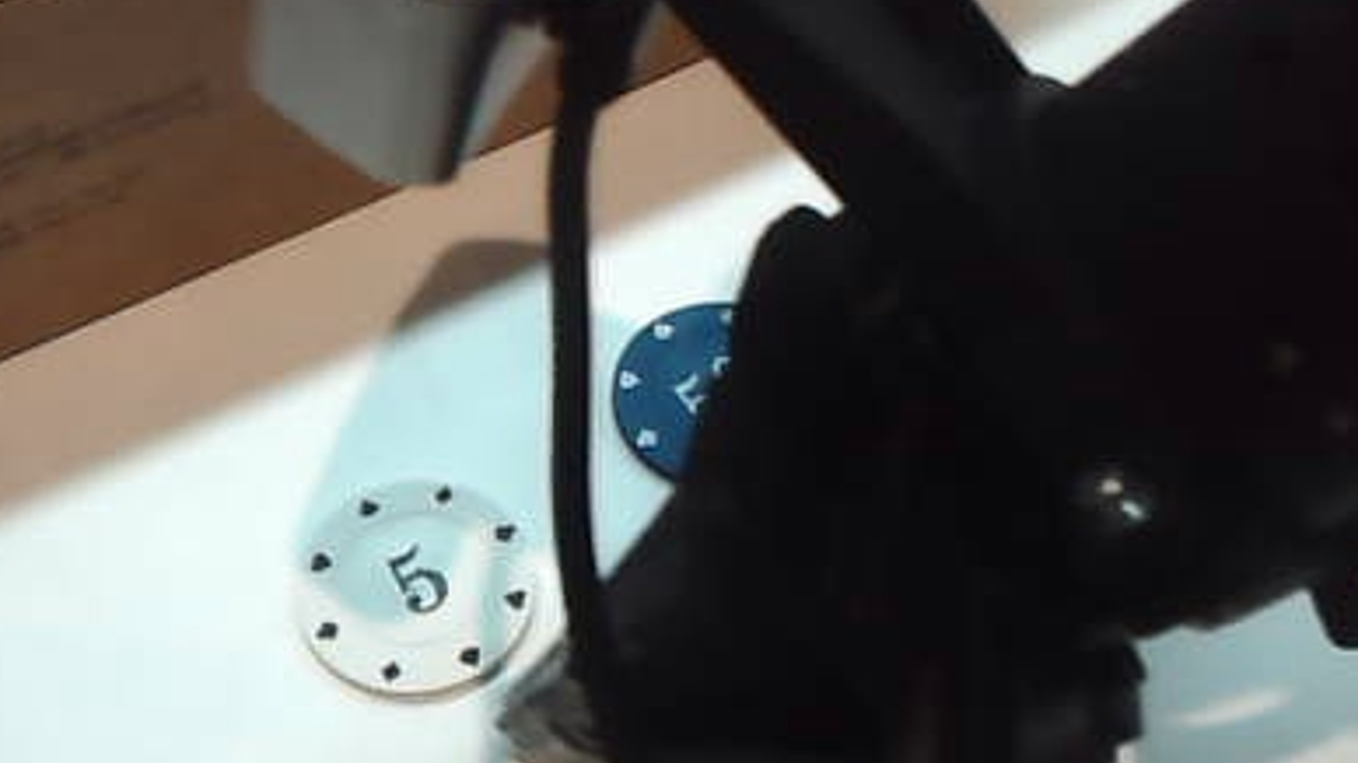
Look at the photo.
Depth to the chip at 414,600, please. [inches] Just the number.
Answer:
9.9
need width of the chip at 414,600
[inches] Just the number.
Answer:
1.5
